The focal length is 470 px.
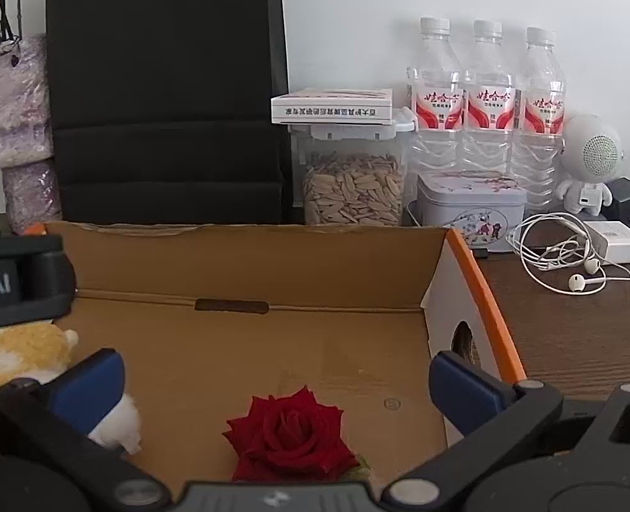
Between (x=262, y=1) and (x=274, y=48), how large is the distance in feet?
0.150

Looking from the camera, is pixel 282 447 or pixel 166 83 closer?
pixel 282 447

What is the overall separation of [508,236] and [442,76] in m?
0.180

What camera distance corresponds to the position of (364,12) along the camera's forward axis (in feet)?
1.562

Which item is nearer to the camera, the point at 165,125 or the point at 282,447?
the point at 282,447

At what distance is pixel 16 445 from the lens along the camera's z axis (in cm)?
7.0

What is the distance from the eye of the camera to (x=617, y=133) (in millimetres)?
460

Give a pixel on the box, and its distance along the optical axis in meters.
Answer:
(252,286), 0.351 meters

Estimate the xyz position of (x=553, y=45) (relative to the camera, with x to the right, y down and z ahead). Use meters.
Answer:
(0.274, -0.233, 0.446)

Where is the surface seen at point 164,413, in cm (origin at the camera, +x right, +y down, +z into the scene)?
(-8.8, 9.4, 25.9)

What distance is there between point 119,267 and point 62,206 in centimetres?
19.3

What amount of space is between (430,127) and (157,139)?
28.2 cm

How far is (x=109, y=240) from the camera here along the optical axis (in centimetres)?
34.5

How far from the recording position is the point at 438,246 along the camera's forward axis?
325 mm

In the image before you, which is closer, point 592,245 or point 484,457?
point 484,457

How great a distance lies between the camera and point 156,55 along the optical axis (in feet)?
1.336

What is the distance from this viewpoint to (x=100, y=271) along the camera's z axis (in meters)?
0.359

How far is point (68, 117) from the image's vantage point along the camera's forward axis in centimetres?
43.7
